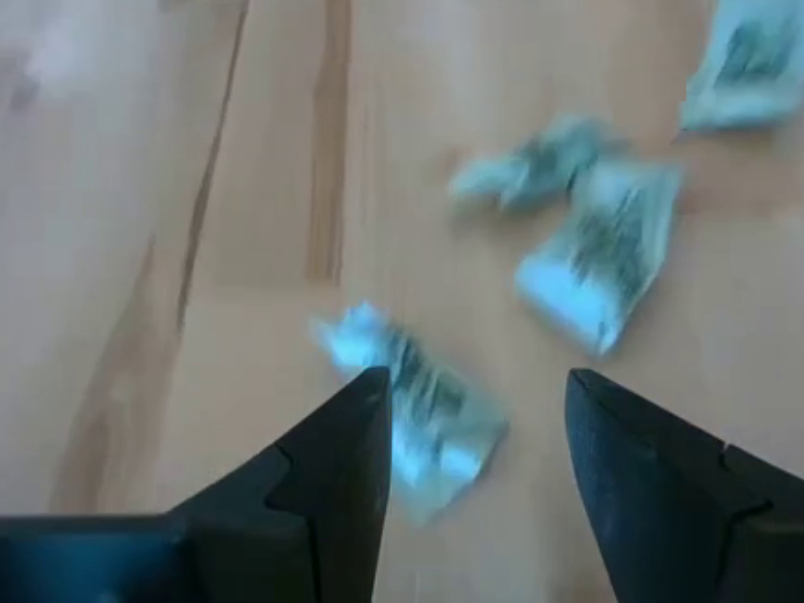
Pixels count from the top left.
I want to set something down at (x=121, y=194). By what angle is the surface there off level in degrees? About 0°.
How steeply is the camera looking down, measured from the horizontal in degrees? About 57°.
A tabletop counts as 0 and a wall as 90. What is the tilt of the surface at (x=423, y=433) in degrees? About 12°.
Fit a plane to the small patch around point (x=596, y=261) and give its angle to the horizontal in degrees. About 11°.
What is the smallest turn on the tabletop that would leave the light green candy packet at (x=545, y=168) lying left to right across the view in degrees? About 33°.
